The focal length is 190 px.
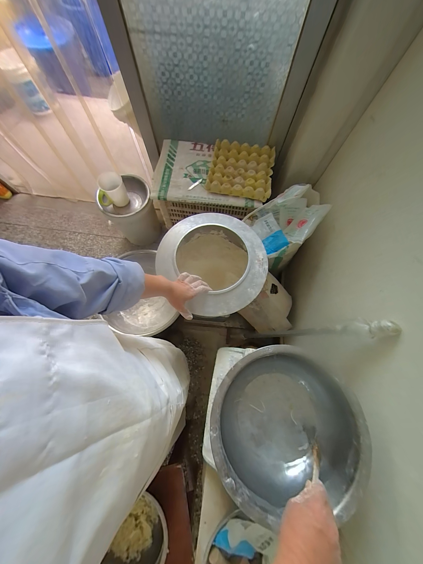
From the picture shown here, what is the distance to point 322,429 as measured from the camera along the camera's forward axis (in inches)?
18.97

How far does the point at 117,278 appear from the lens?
1.109ft

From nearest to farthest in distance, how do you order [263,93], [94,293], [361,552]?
1. [94,293]
2. [361,552]
3. [263,93]

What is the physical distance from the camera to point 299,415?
0.50 m

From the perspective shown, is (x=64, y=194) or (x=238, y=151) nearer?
(x=238, y=151)

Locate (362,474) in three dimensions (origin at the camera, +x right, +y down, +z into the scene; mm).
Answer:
(311, 397, 394)

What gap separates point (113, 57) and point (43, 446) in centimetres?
116.9

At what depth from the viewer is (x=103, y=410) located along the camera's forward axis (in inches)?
7.71

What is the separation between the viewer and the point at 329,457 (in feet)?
1.53

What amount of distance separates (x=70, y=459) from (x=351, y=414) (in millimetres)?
548

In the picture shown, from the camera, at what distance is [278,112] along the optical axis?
0.84 meters

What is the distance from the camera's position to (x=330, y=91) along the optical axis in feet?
2.26

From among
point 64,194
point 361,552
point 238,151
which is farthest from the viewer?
point 64,194

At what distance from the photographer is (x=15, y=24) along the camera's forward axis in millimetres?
673

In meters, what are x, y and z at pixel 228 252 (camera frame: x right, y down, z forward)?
(0.074, -0.127, 0.808)

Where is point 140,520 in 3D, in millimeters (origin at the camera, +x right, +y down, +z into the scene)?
(-225, 751, 603)

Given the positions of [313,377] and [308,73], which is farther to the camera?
[308,73]

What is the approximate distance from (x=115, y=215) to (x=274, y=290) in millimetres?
955

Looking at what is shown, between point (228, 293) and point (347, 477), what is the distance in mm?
497

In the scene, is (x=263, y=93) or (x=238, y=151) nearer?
(x=263, y=93)

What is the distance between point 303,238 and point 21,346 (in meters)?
0.80

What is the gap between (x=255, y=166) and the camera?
0.94m

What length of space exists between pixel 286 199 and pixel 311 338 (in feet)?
1.73
